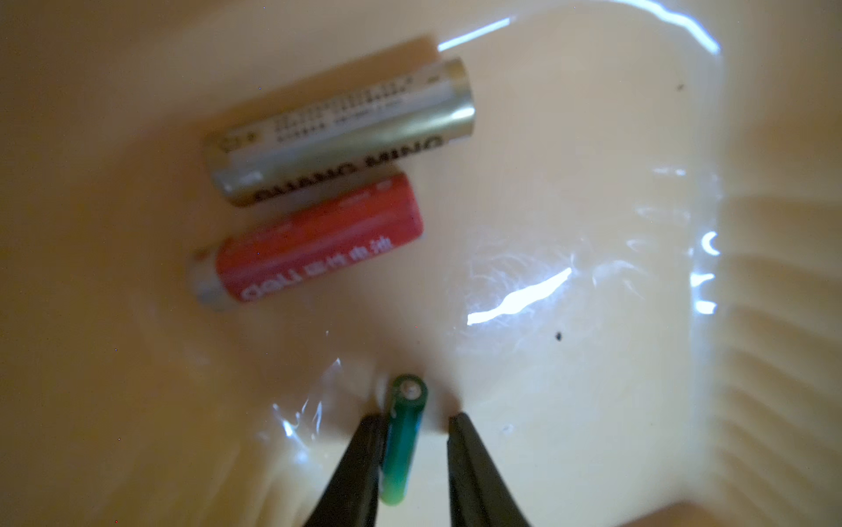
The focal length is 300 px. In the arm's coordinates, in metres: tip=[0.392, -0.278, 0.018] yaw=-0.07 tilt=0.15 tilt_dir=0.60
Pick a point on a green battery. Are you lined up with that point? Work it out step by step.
Green battery: at (408, 387)
Going straight down, the gripper lands at: (417, 426)
Error right in the picture ≈ -0.003 m
Error up in the picture ≈ 0.017 m
Picture right, in the arm's axes = (cos(yaw), sin(yaw)) = (cos(-0.07), sin(-0.07)) = (0.998, -0.070)
Picture up, in the arm's axes = (-sin(yaw), cos(yaw)) = (0.070, 0.998)
Move = error right × picture right + error up × picture up = -0.003 × (0.998, -0.070) + 0.017 × (0.070, 0.998) = (-0.002, 0.017) m
Target = tip + move = (0.392, -0.278) + (-0.002, 0.017) = (0.390, -0.261) m
Distance to move = √((-0.002)² + 0.017²) = 0.017 m
Lined up (within 0.02 m)? 0.017 < 0.02, so yes
